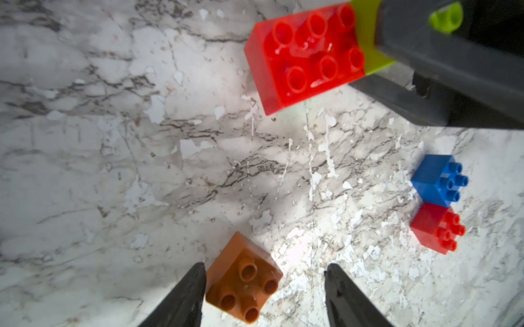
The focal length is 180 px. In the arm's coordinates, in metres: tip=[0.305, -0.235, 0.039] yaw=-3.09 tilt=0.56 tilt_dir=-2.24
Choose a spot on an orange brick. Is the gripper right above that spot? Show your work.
Orange brick: pixel (244, 274)
Where the gripper would land: (261, 266)
Offset right in the image: about -0.010 m
Offset up in the image: about -0.001 m
Image right, in the arm's axes = (cos(yaw), sin(yaw)) = (cos(-3.09), sin(-3.09)) = (-0.999, -0.052)
Image up, in the arm's axes = (-sin(yaw), cos(yaw)) = (0.052, -0.999)
Move = offset right * image right + offset up * image up = -0.010 * (-0.999, -0.052) + (-0.001) * (0.052, -0.999) = (0.010, 0.002) m
Target = tip + move = (0.305, -0.235) + (0.010, 0.002) = (0.315, -0.233) m
Distance to move = sqrt(0.010^2 + 0.002^2) = 0.010 m
Lined up (within 0.02 m)? 0.010 < 0.02, so yes
